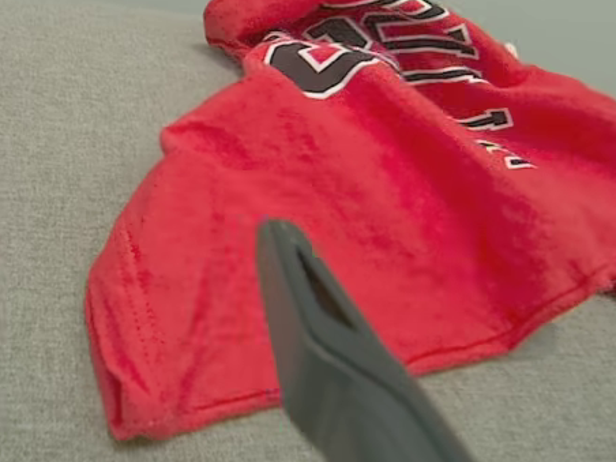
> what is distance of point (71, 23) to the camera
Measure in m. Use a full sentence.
Point (71, 23) is at a depth of 0.356 meters.
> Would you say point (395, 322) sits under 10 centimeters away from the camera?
no
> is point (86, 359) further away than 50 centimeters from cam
no
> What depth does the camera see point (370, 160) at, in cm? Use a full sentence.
Measured from the camera, point (370, 160) is 27.8 centimeters away.
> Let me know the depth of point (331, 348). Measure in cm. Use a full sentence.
Relative to the camera, point (331, 348) sits at a depth of 8.6 centimeters.
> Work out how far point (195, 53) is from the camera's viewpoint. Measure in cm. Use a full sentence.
The distance between the lens and point (195, 53) is 36.9 centimeters.
